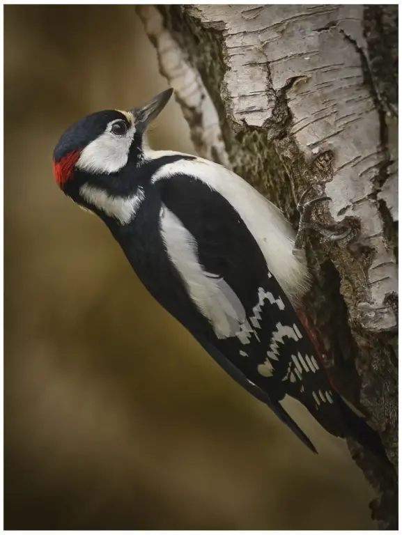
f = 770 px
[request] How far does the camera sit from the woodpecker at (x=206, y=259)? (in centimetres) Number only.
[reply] 36.2
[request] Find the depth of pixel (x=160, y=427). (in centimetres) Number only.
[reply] 37.9
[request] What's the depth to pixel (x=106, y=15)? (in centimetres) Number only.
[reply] 36.6
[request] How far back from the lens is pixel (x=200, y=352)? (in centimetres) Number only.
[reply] 37.7
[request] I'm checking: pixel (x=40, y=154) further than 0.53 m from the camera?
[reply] no
